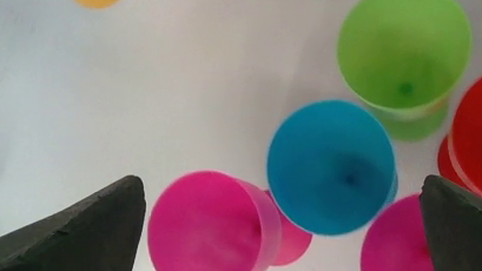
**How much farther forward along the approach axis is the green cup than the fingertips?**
0.179 m.

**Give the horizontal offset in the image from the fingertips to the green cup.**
Right: 0.089 m.

